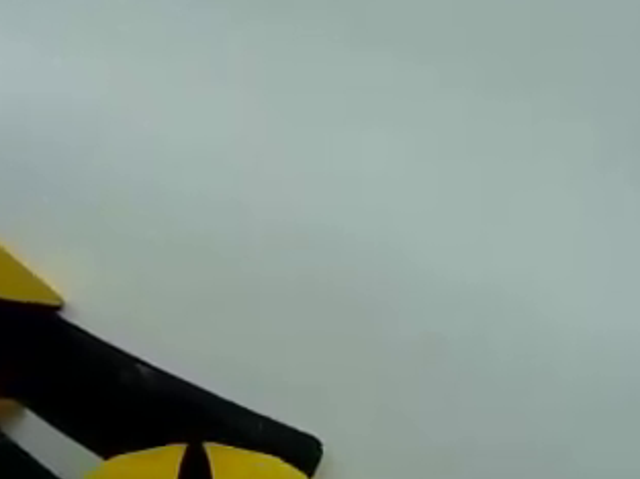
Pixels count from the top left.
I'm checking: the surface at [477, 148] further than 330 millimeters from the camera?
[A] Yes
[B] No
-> B
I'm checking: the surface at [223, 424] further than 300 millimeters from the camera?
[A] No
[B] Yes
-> A
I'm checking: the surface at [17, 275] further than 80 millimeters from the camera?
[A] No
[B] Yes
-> B
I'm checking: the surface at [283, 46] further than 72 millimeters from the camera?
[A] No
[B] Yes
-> B
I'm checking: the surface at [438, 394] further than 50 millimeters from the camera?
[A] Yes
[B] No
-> A
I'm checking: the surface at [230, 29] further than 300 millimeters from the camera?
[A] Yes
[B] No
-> B
